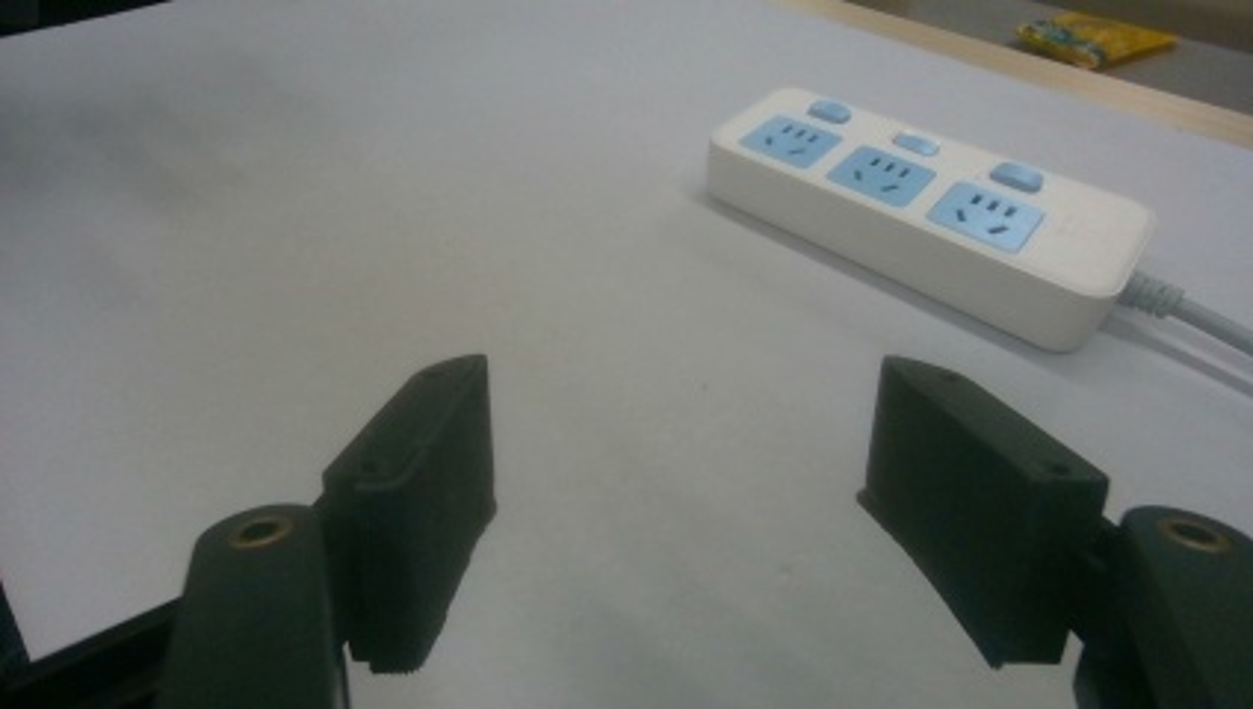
Prompt: Measure the small blue switch button located at column 1015, row 175 to the power strip located at column 1003, row 237, straight line.
A) 1.6 inches
B) 2.4 inches
Response: A)

Prompt: How long is the power strip in actual size?
A) 6.5 inches
B) 4.2 inches
Response: A)

Prompt: How far back from the lens is the power strip?
A) 9.1 inches
B) 14.0 inches
Response: A)

